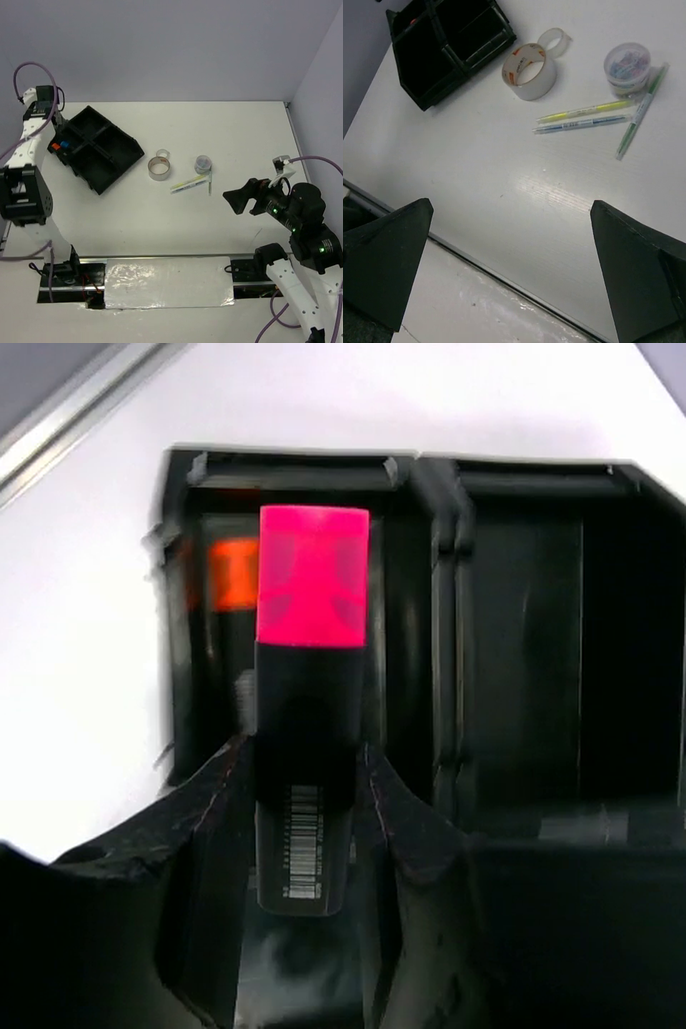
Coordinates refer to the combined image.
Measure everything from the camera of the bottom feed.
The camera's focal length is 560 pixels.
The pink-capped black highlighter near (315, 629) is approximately 24 millimeters in width.
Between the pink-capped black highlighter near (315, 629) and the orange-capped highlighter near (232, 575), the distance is 164 millimeters.
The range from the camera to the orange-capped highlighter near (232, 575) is 276 millimeters.
